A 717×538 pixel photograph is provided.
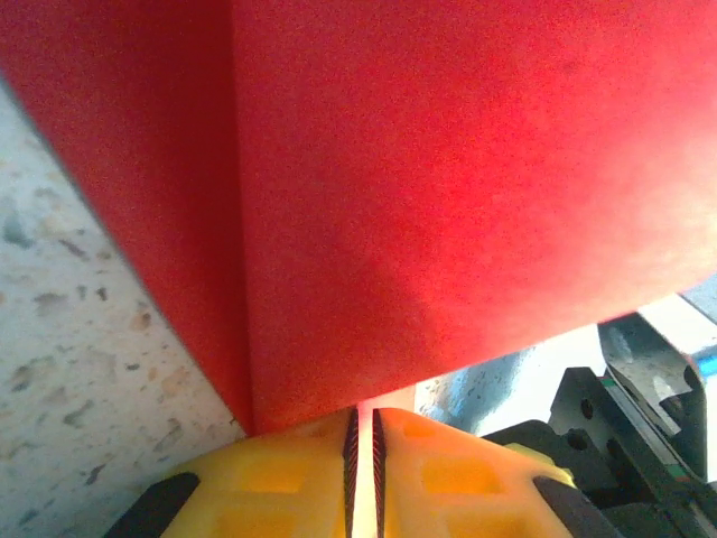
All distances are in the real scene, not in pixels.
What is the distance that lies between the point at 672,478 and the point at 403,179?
0.401ft

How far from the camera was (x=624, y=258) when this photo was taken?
0.094 metres

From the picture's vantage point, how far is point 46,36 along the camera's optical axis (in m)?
0.039

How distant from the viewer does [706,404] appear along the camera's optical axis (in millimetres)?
94

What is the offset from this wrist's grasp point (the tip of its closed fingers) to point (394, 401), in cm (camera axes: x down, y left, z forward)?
(-0.5, -0.7, 0.3)

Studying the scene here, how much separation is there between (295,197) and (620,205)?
6.6 centimetres

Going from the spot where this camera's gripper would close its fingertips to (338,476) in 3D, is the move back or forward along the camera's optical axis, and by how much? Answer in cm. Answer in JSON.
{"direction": "back", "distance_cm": 2.8}

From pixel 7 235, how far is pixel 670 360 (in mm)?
133

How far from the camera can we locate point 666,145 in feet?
0.270

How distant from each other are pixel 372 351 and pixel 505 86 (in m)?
0.051

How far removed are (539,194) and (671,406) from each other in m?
0.084

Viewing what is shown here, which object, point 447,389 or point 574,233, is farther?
point 447,389

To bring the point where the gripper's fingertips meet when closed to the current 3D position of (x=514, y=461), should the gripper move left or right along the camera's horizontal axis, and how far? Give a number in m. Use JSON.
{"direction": "right", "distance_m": 0.023}

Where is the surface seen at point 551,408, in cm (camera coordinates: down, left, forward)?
(5.4, -7.5, 16.8)

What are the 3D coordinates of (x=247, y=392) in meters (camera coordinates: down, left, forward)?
(0.021, 0.018, 0.072)

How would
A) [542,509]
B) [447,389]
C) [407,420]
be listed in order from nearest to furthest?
[542,509] → [407,420] → [447,389]

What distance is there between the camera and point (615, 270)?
95 millimetres

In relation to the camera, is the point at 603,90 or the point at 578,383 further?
the point at 578,383

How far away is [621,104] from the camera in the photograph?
0.076 meters

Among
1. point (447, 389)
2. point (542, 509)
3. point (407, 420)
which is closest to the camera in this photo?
point (542, 509)

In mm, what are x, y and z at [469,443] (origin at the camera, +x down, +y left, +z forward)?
(29, -19, 73)

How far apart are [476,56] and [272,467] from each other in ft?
0.232

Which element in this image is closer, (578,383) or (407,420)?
(407,420)

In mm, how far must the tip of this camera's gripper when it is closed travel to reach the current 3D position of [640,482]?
88

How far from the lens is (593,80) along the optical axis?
7.3cm

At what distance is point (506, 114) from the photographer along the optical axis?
0.233 feet

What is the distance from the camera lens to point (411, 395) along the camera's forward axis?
102mm
